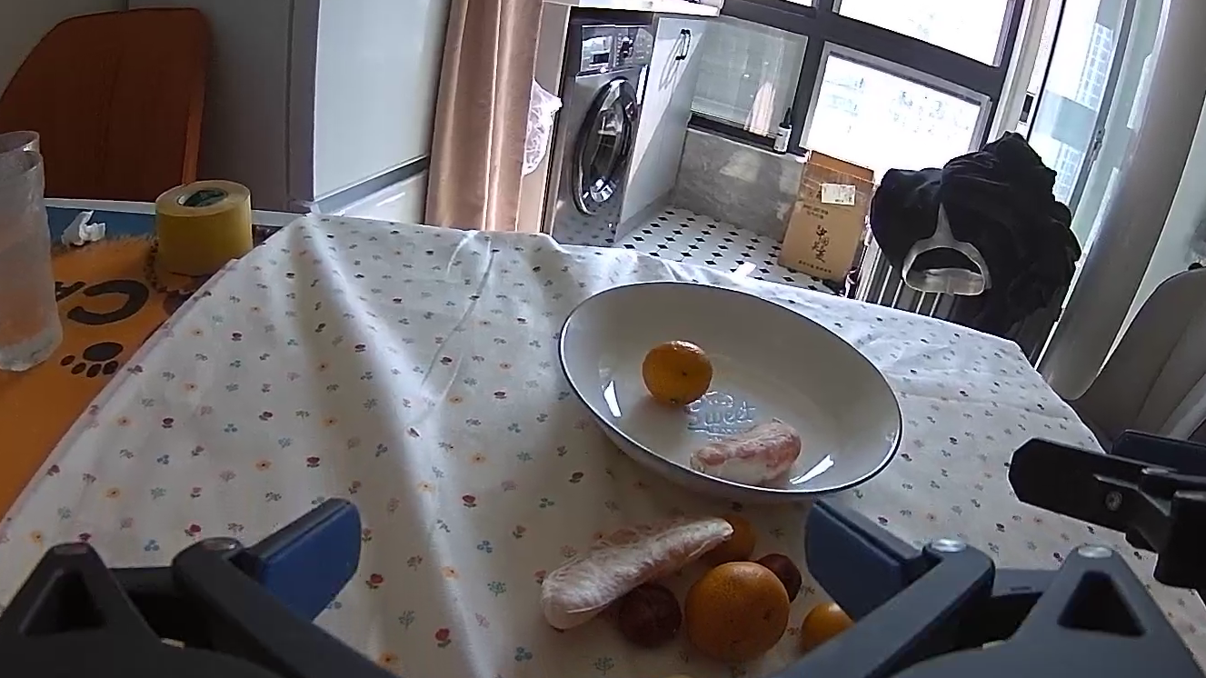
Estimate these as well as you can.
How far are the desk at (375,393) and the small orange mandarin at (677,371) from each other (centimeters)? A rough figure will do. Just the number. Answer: 17
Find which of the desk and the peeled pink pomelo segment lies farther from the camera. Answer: desk
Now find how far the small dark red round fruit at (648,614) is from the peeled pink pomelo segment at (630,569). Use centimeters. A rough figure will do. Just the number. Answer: 2
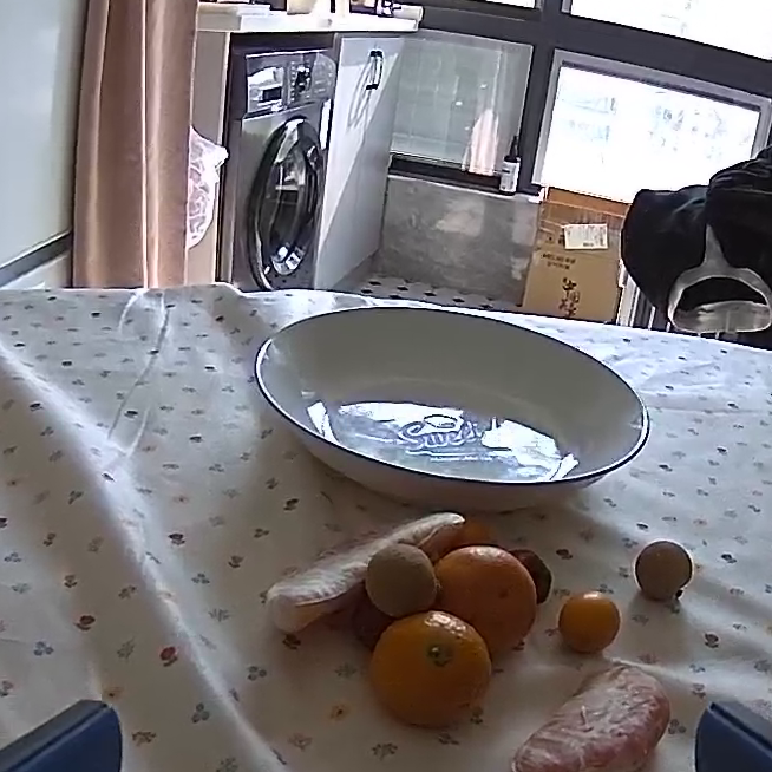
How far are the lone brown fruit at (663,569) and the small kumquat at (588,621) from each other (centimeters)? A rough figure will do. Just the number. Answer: 6
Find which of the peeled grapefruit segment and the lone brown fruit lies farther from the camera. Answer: lone brown fruit
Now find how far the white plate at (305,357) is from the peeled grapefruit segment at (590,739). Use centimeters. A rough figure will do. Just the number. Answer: 28
